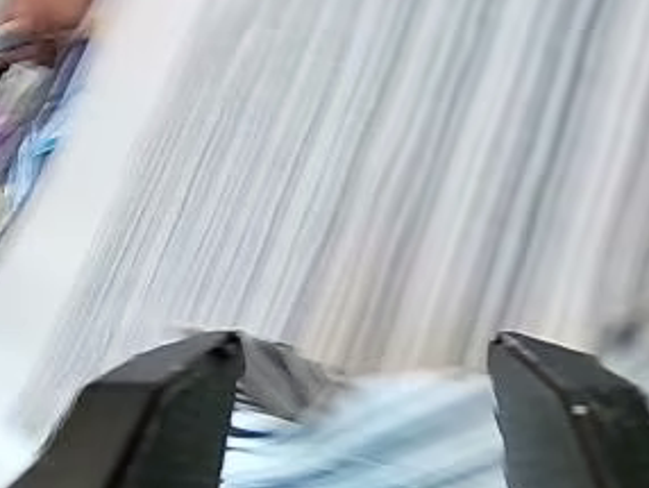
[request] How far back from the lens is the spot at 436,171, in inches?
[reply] 7.9 in
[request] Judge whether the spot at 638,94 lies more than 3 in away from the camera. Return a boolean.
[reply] true
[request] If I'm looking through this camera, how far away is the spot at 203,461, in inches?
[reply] 3.3 in
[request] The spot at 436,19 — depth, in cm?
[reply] 24.3 cm
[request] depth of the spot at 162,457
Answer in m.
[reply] 0.071 m
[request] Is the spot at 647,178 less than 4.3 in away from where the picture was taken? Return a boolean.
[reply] false
